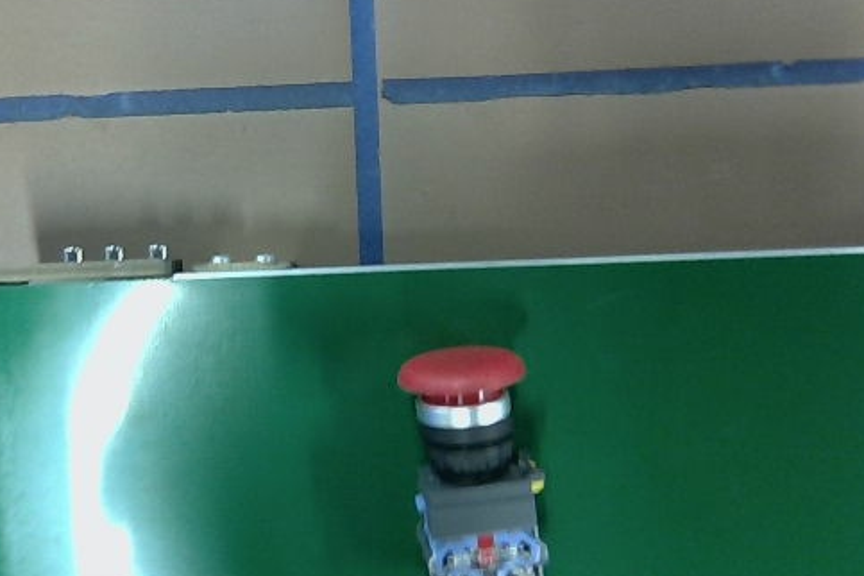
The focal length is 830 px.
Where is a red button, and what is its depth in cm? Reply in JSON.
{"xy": [455, 374], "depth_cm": 26.3}
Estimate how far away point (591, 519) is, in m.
0.28
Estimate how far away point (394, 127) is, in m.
0.34
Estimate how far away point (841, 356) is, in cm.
27.8
